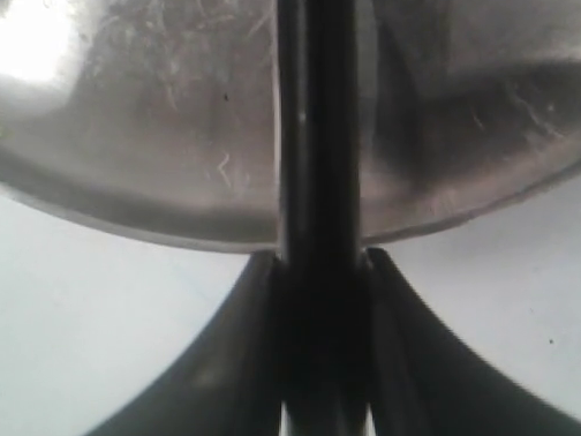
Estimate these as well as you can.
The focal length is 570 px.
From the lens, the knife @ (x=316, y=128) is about 4.0 inches away.
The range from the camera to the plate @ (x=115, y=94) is 5.7 inches.
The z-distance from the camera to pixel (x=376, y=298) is 3.6 inches.
